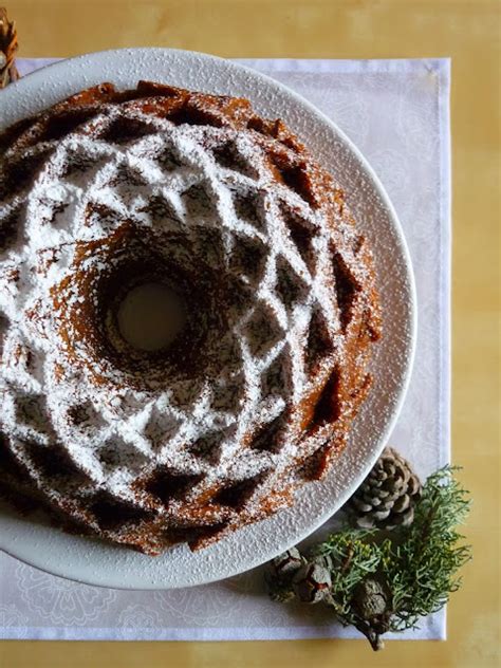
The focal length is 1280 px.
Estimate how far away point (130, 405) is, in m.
0.620
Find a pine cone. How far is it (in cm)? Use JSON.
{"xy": [386, 494], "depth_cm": 69.4}
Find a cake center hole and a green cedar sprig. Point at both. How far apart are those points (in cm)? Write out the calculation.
Cake center hole: at (150, 316), depth ≈ 67.7 cm
Green cedar sprig: at (395, 563), depth ≈ 71.5 cm
Offset across the image ≈ 19.3 cm
Depth offset = 71.5 - 67.7 = 3.8 cm
Total distance = sqrt(offset across the image^2 + depth offset^2) = sqrt(19.3^2 + 3.8^2) = 19.7 cm
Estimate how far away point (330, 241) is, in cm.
61.5
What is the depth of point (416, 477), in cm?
71.8
